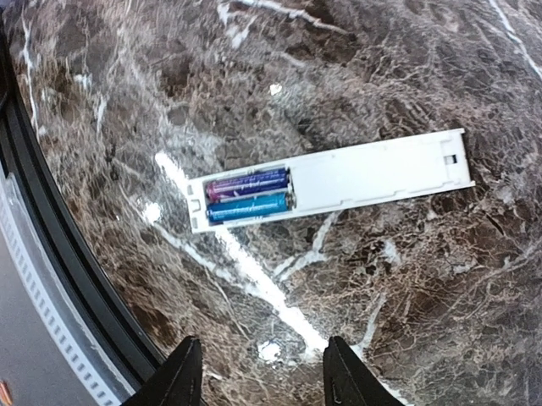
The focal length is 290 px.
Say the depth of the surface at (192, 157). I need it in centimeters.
17.9
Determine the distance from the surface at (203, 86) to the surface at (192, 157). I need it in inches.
1.9
